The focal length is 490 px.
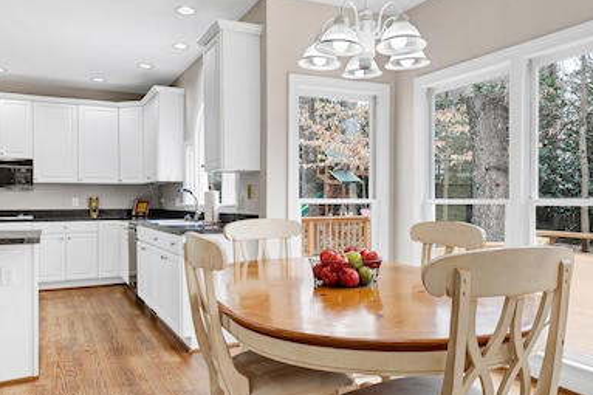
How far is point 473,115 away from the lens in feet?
12.1

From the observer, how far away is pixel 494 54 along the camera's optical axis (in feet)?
11.0

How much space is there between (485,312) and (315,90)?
109 inches

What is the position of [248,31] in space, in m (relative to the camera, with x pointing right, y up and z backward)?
(-0.38, 1.30, -3.86)

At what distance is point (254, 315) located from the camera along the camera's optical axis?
1.53m

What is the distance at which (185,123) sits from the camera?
6.02 meters

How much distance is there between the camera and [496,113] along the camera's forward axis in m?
3.52

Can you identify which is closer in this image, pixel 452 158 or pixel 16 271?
pixel 16 271

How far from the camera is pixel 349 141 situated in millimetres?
4166

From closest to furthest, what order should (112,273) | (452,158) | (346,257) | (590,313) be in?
(346,257)
(590,313)
(452,158)
(112,273)

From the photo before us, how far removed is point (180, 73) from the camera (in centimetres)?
609

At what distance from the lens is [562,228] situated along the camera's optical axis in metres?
3.07

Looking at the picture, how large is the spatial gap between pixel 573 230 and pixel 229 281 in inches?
85.0

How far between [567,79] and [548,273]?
2232 mm

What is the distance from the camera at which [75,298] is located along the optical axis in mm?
5579

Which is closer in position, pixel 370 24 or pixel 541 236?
pixel 370 24

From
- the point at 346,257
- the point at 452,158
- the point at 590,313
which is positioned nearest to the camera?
the point at 346,257

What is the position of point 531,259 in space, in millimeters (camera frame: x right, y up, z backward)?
(588, -155, -1247)

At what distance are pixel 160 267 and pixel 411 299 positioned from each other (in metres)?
2.97

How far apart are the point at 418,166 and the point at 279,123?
1.19m

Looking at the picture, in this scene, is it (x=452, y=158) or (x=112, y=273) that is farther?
(x=112, y=273)

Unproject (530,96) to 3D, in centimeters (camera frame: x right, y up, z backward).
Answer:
(152, 66, -325)

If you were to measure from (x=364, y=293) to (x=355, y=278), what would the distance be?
0.32ft
